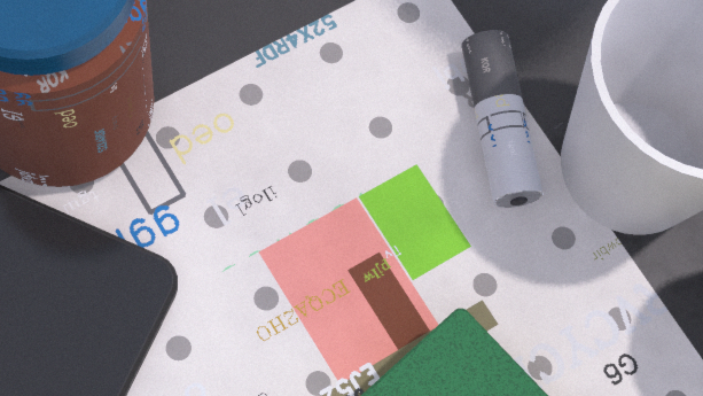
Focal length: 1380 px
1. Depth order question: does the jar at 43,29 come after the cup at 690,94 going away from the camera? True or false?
false
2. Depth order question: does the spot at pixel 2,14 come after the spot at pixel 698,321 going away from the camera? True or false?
false
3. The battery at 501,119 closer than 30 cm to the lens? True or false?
false
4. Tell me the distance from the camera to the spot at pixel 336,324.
49.2 cm
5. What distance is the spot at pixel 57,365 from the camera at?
46.8 cm
